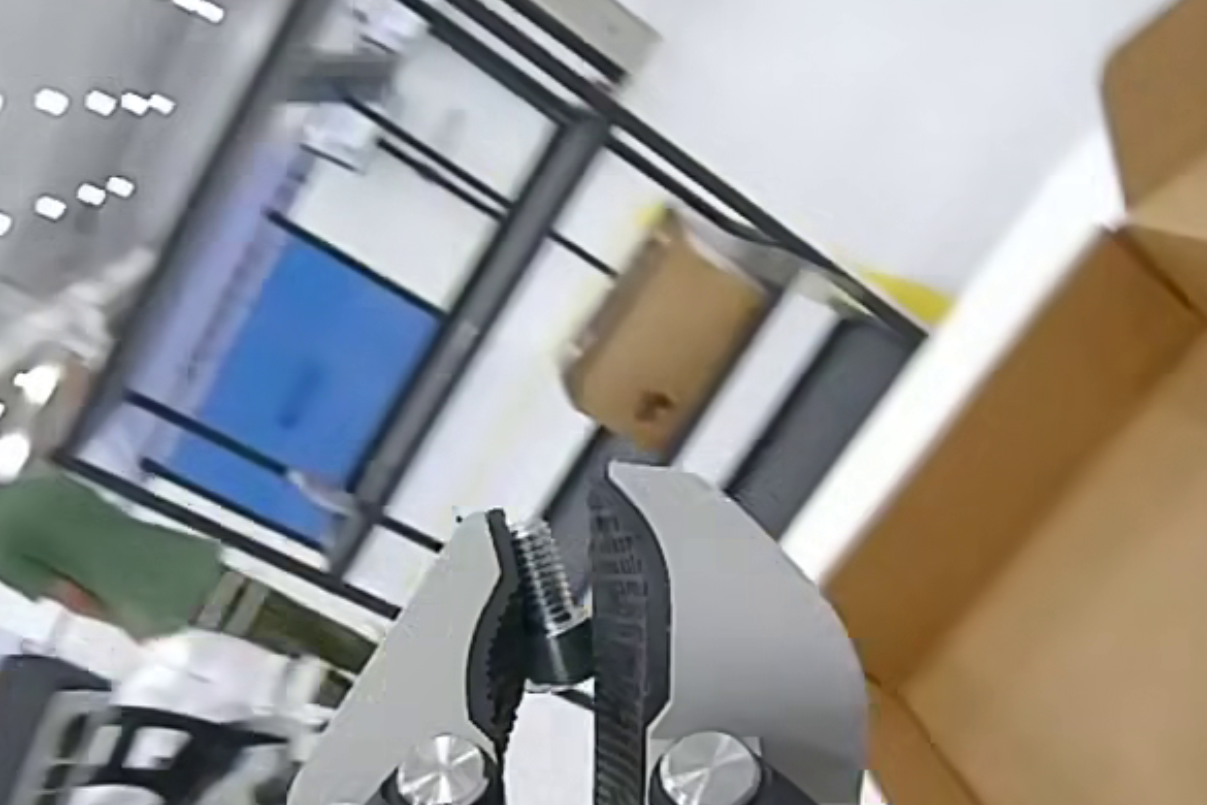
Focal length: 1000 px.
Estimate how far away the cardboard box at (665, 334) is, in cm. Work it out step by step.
Real span: about 26.2 cm
Endpoints: (604, 425), (717, 258)
Span in pixels = sqrt((717 - 604)^2 + (425 - 258)^2) = 202 px
Distance from the camera = focal length * real span / span in pixels = 1000 * 26.2 / 202 = 129.7 cm
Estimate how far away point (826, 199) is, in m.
2.194
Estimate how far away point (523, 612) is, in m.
0.120
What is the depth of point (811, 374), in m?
1.355
